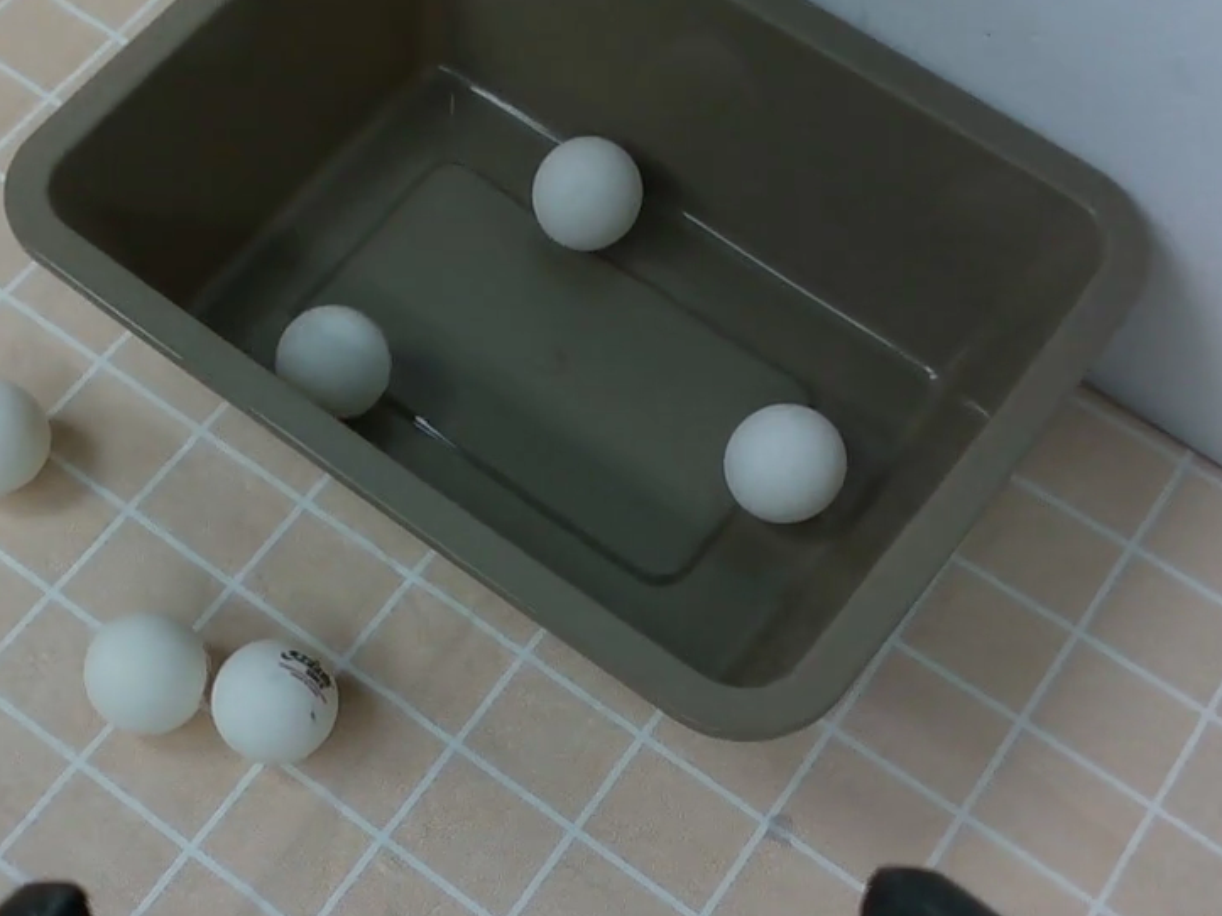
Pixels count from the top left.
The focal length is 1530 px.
Q: Does the plain ball at (x=587, y=186) measure less than 2 centimeters from side to side?
A: Nope
Q: Before I pick it up, is the white table tennis ball at (x=783, y=448) wider than 6 centimeters?
A: Nope
